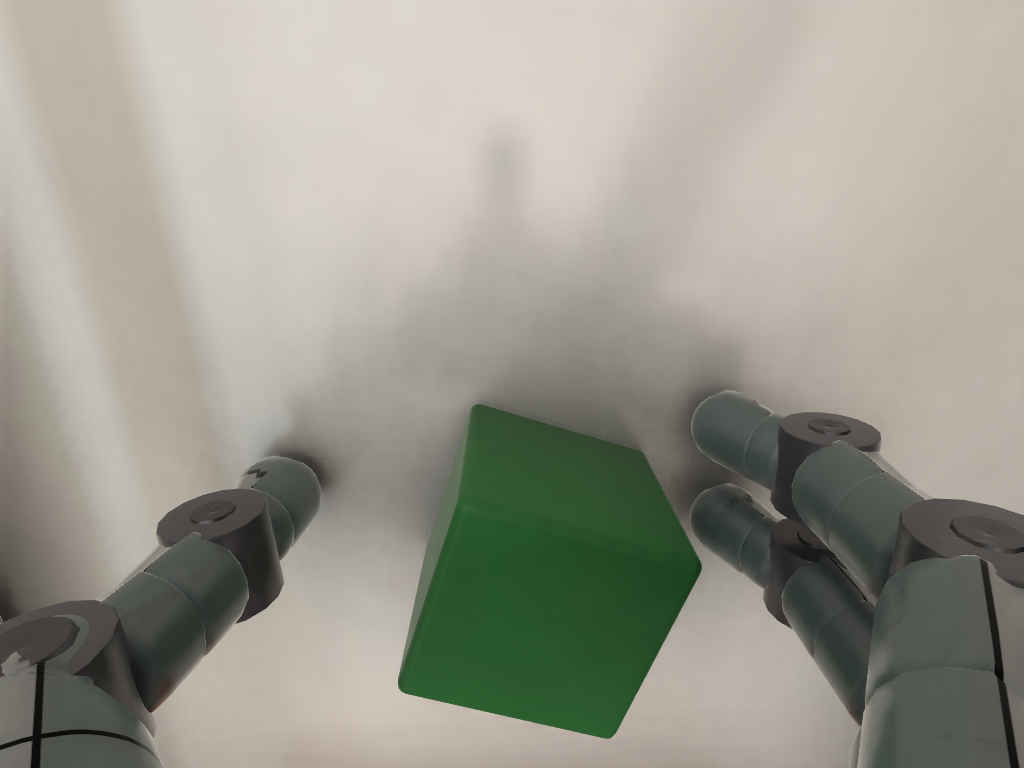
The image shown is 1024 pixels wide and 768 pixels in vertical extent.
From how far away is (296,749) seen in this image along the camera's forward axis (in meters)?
0.164

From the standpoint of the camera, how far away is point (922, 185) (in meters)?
0.112

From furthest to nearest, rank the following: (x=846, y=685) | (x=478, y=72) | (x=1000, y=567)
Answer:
(x=478, y=72)
(x=846, y=685)
(x=1000, y=567)

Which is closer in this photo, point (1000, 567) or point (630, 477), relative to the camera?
point (1000, 567)

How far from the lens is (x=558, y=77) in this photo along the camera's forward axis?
0.105 m

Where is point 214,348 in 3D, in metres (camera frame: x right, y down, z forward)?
(-0.066, -0.008, 0.122)

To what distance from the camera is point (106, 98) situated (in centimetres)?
10.5

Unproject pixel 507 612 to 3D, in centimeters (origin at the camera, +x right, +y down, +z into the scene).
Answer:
(-0.1, 3.9, 9.4)

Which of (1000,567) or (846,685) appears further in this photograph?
(846,685)

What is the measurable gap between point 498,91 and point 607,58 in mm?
21

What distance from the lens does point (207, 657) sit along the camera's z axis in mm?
151

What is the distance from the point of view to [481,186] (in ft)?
0.364

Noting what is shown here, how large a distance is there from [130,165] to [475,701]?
0.122 meters

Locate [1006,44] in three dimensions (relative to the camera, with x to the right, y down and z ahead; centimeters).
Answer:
(9.3, -6.4, 10.4)

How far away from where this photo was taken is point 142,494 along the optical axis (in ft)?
0.439

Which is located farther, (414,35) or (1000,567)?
(414,35)

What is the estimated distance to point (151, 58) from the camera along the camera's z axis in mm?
103

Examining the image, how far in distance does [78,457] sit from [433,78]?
0.118 metres

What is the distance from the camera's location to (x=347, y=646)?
0.151m

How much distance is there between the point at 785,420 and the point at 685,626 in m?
0.076

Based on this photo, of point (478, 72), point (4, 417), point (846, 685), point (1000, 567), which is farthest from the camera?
point (4, 417)

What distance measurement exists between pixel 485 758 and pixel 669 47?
190mm

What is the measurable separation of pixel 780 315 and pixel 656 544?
6.1 cm
